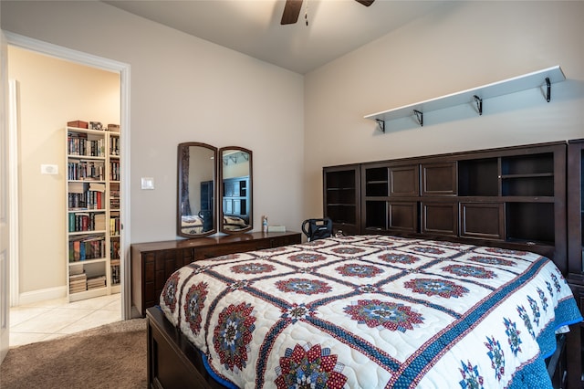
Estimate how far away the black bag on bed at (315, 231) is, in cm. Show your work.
Edges: (301, 229), (332, 229)
Real size ≈ 33.8 cm
Apparent size = 332 − 301 = 31 px
Focal length ≈ 290 px
Distance from the camera = focal length × real size ÷ apparent size = 290 × 33.8 ÷ 31 = 316.2 cm
